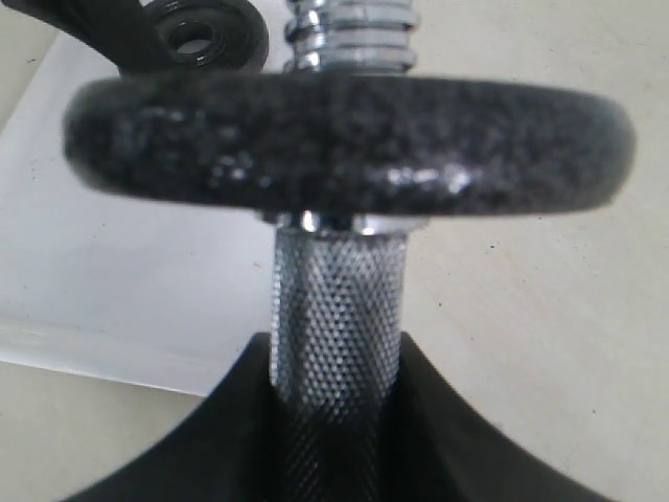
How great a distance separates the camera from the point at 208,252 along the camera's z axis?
26.2 cm

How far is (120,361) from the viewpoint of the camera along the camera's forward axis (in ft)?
0.776

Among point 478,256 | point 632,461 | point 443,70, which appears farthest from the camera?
point 443,70

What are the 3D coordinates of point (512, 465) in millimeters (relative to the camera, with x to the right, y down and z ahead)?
(22, 30, 65)

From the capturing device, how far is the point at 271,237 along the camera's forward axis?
0.264 metres

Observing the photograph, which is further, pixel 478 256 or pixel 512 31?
pixel 512 31

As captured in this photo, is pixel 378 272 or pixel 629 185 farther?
pixel 629 185

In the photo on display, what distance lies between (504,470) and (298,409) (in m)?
0.035

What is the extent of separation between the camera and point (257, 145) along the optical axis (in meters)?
0.058

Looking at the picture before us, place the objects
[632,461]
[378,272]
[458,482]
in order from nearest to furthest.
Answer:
1. [458,482]
2. [378,272]
3. [632,461]

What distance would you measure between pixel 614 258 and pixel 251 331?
0.596 ft

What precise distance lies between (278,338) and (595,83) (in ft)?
0.963

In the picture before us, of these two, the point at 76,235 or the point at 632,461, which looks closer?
the point at 632,461

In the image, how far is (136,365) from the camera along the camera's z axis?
23.5cm

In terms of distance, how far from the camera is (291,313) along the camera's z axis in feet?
0.278

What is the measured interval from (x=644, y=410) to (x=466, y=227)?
0.363 ft

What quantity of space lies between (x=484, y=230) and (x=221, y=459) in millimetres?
222

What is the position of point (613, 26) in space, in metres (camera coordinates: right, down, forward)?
(0.178, -0.128, 0.330)

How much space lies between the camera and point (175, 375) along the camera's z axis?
0.760 ft

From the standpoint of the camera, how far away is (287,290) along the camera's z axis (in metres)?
0.085

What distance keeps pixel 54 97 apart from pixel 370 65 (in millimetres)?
302

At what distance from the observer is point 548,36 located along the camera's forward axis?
32.9 cm

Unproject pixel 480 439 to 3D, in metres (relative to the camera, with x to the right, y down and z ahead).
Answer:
(0.020, 0.029, 0.070)
